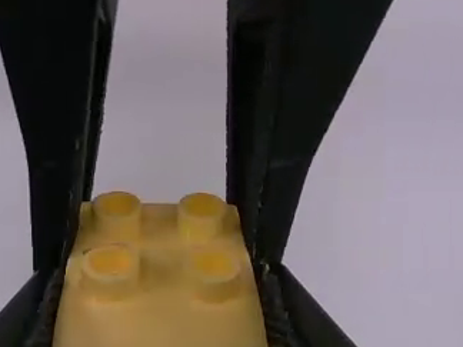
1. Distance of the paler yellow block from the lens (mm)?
Around 80 mm.
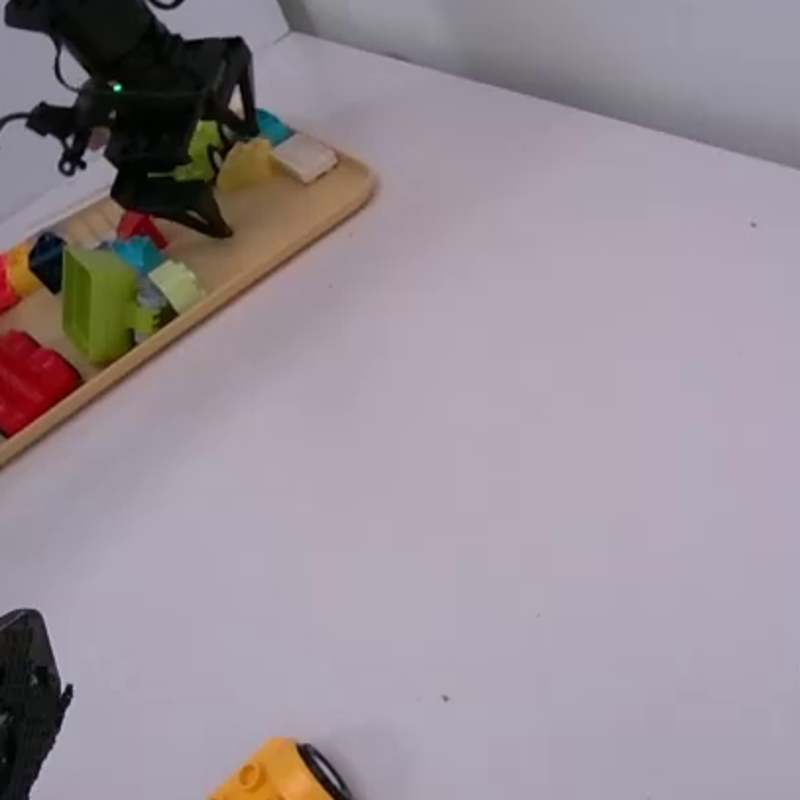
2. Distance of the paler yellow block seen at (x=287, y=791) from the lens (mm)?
Around 263 mm.
